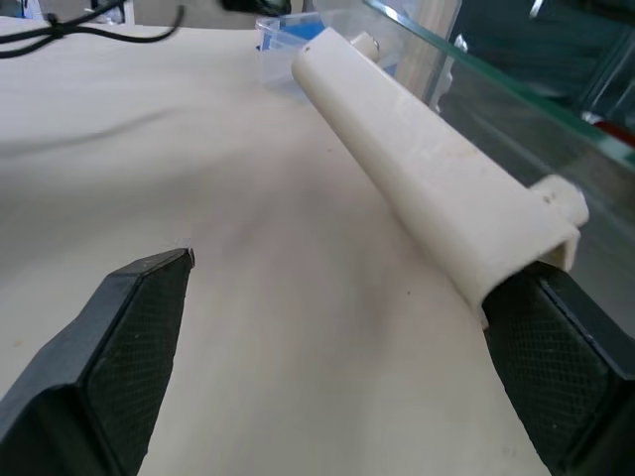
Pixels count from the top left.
1. Does pixel (448,231) sit beyond the 0.2 m mark from the camera?
no
2. Does the handle located at (428,189) sit beyond the 0.04 m mark from the camera?
yes
3. Does pixel (152,337) sit beyond the 0.1 m mark from the camera?
no
4. Does pixel (471,181) sit beyond the 0.06 m mark from the camera?
yes
5. Does pixel (531,314) sit beyond the 0.06 m mark from the camera?
yes
6. Does pixel (134,352) sit beyond the 0.1 m mark from the camera?
no
